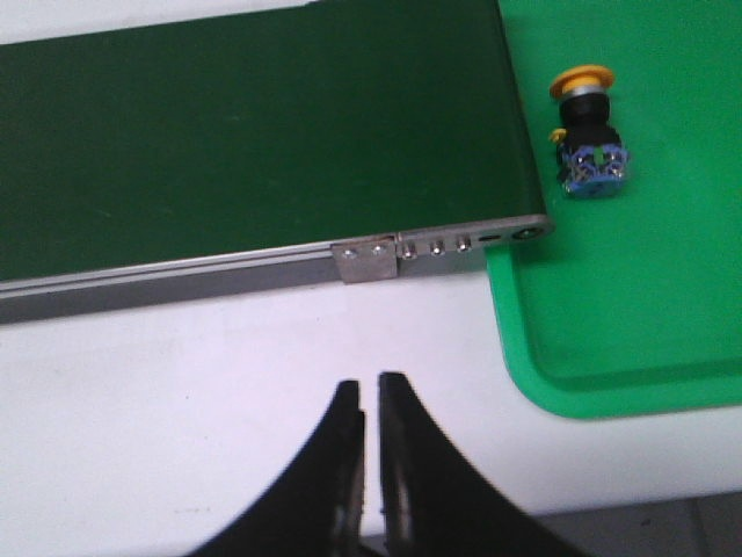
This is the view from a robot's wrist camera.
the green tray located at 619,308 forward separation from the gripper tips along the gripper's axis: 20.6 centimeters.
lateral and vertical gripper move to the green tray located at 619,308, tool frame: Right: 14.2 centimeters, then down: 6.9 centimeters.
